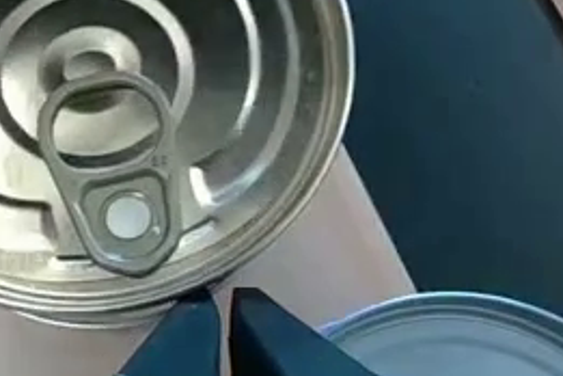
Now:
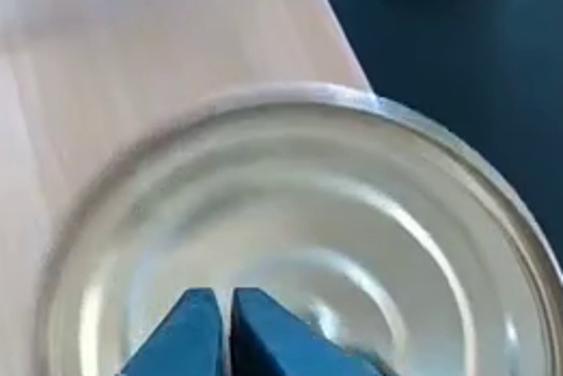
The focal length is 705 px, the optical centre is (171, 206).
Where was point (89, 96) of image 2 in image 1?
out of view
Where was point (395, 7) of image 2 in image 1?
out of view
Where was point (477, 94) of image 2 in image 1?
out of view
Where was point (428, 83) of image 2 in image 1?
out of view
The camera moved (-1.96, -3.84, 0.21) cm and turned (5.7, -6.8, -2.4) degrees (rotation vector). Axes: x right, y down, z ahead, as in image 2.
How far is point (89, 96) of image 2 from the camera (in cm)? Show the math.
Same point in image 1: out of view, so can't triangulate
Estimated depth ≈ 23.5 cm
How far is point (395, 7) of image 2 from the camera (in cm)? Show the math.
Same point in image 1: out of view, so can't triangulate
Estimated depth ≈ 40.9 cm
